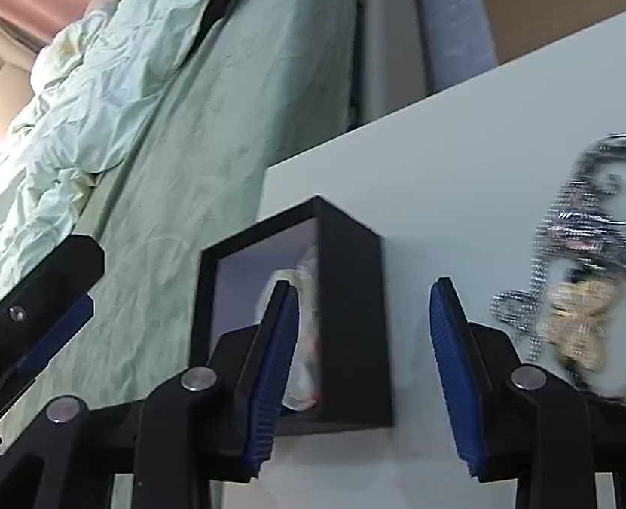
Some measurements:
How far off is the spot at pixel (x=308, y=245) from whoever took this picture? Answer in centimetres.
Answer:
approx. 28.7 centimetres
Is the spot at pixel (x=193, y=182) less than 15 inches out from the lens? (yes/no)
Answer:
no
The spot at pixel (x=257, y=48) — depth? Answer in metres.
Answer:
approx. 0.548 metres
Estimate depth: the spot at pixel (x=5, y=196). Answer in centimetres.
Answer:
approx. 111.1 centimetres
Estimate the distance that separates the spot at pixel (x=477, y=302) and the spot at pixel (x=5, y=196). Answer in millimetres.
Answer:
approx. 1322 millimetres
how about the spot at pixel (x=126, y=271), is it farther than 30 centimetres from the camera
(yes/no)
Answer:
yes
